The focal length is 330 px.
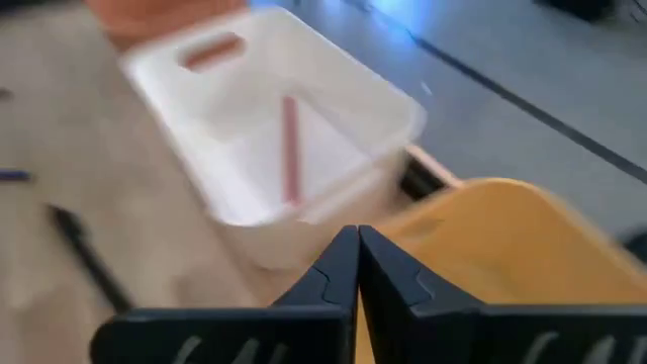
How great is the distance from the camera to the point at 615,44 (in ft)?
4.12

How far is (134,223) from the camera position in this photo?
0.841 feet

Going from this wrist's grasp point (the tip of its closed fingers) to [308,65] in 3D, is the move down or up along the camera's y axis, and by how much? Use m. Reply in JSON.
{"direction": "up", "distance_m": 0.124}

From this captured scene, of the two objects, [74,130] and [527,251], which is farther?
[74,130]

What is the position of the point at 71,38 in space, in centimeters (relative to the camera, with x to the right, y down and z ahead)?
(-34.3, -19.0, 43.0)

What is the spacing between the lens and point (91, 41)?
42.3cm

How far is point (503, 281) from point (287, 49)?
259 mm

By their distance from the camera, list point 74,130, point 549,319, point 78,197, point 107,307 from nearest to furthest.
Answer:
1. point 549,319
2. point 107,307
3. point 78,197
4. point 74,130

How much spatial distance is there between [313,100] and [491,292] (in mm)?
220

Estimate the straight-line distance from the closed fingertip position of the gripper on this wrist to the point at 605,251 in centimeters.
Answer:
13.0

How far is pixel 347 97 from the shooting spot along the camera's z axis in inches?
10.67

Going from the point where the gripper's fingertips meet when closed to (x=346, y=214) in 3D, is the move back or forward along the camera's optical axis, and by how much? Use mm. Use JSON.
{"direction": "forward", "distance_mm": 111}

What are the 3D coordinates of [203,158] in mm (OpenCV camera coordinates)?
(-114, -22, 296)

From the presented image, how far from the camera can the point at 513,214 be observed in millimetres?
184

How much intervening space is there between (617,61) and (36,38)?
1.66m

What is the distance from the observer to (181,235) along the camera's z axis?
0.818ft

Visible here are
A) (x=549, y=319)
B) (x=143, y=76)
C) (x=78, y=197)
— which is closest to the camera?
(x=549, y=319)

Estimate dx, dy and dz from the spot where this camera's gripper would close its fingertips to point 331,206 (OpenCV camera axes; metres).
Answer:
(-0.010, -0.004, 0.086)

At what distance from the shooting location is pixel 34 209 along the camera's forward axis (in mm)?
267

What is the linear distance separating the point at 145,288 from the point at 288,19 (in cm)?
24.1

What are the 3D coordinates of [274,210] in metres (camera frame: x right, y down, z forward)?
(-0.043, 0.022, 0.258)

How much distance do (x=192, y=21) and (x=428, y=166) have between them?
0.820ft

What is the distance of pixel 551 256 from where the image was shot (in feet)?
0.59

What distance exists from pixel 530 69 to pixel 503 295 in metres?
1.26

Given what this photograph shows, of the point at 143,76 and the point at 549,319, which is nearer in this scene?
the point at 549,319

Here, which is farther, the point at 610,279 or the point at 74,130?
the point at 74,130

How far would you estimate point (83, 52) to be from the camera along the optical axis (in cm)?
41.0
